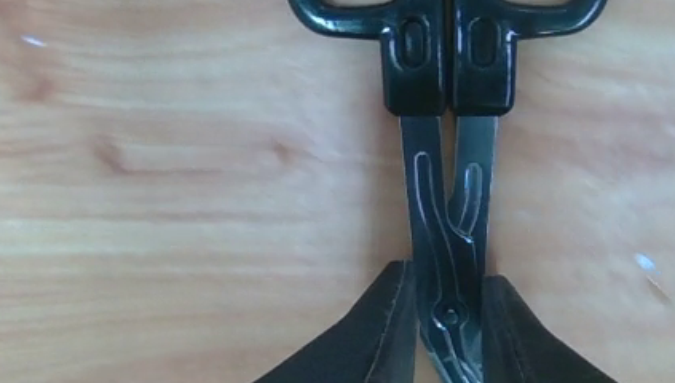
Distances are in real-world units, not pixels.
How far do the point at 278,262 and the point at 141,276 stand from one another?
0.101ft

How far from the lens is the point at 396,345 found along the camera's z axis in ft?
0.34

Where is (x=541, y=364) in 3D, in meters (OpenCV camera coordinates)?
(0.027, 0.023, 0.089)

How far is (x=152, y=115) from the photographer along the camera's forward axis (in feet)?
0.49

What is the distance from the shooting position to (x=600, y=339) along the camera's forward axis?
14.8 centimetres

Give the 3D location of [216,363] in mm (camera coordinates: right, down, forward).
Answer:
(-27, 39, 163)

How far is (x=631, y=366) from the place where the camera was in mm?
148

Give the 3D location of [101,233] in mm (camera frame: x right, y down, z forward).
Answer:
(-50, 9, 158)

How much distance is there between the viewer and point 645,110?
0.434 feet

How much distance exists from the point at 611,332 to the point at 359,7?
8.9cm

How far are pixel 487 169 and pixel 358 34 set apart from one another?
0.122 feet

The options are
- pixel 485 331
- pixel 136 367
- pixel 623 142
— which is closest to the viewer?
pixel 485 331

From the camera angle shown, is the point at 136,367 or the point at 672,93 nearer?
the point at 672,93

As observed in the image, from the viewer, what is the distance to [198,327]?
0.16 meters

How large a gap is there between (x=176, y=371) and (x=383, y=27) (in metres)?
0.09

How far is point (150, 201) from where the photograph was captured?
15.4 centimetres

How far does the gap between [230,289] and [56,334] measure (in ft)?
0.14

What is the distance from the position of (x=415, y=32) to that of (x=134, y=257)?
7.8cm

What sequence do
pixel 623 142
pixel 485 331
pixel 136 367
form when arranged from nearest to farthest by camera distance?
1. pixel 485 331
2. pixel 623 142
3. pixel 136 367

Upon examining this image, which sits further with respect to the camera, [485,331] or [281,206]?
[281,206]

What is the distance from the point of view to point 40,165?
0.511 feet

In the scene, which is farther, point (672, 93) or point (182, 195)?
point (182, 195)

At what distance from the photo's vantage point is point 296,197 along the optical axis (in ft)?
0.49
